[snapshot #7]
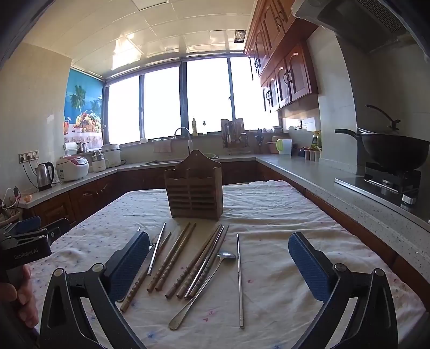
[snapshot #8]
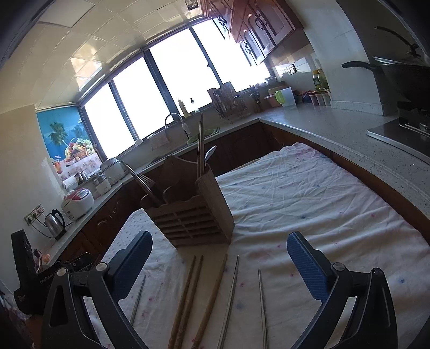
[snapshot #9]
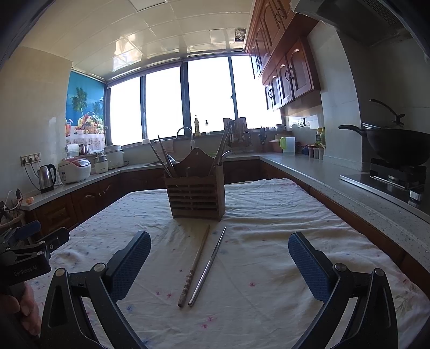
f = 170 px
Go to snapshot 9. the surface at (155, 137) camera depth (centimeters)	219.1
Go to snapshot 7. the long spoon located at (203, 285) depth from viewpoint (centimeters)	21.5
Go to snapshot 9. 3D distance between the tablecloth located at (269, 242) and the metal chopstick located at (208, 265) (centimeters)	12.7
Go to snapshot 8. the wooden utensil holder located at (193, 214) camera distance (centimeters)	28.7
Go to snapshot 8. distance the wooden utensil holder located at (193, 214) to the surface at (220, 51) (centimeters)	211.0
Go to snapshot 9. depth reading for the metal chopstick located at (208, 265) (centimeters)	24.7
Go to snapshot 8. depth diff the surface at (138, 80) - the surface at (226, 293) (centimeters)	148.8
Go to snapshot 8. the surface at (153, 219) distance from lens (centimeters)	32.5
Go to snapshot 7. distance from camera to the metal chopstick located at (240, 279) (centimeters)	22.1
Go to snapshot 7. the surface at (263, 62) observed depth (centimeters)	122.9
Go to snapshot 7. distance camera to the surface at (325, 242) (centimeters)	27.6
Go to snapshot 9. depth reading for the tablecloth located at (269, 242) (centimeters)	29.8
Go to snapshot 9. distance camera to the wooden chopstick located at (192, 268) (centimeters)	24.3
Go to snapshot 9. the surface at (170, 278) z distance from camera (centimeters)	22.1
